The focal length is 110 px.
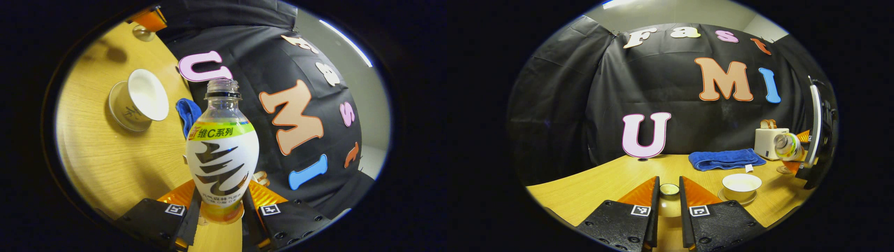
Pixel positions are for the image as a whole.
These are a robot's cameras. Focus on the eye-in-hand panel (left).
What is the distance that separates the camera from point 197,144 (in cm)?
7.3

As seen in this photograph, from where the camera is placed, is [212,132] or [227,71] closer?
[212,132]

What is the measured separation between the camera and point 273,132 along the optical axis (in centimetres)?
61.7

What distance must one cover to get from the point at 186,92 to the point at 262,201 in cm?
65.7

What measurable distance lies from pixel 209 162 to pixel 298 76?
0.829 metres

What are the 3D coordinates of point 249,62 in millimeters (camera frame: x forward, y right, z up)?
(599, 173, 493)

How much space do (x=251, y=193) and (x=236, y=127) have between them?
7.9 cm

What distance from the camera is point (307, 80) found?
551 millimetres

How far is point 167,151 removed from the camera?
241mm

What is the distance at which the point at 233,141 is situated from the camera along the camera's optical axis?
7.2cm

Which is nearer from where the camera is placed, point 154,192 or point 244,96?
point 154,192

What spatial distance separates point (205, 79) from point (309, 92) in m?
0.691

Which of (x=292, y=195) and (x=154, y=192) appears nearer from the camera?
(x=154, y=192)

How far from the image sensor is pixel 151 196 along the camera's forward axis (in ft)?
0.410

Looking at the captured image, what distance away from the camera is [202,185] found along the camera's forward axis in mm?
82

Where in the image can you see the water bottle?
(221, 154)

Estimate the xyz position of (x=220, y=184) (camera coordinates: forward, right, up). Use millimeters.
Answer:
(76, -2, -48)

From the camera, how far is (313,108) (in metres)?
0.573
